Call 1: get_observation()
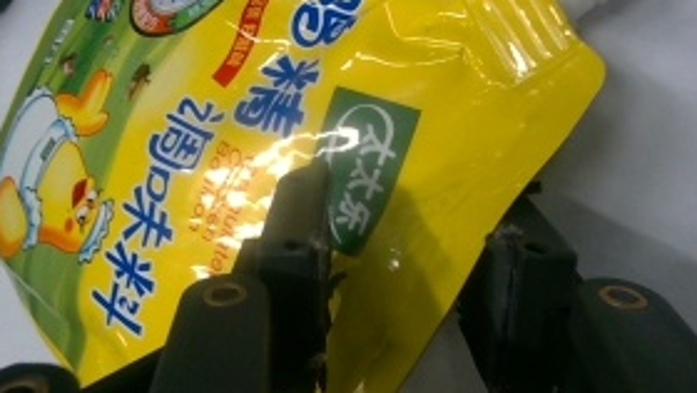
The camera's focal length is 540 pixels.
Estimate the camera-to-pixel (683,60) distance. 4.3 inches
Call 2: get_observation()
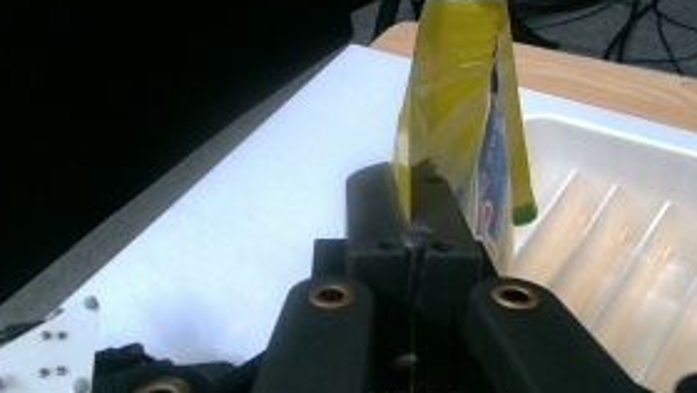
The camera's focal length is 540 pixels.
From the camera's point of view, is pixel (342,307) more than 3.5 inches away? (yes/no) no
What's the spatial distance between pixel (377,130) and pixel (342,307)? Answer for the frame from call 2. 17.4 inches
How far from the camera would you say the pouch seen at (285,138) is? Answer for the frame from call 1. 4.4 inches
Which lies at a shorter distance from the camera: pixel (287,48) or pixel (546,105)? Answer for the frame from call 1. pixel (546,105)
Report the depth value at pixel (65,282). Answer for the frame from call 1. 6.1 inches
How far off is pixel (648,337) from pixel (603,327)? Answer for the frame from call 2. 1.2 inches
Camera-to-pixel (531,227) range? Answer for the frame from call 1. 3.2 inches
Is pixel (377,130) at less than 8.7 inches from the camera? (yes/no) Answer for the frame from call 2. no
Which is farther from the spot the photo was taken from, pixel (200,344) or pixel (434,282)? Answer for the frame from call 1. pixel (434,282)
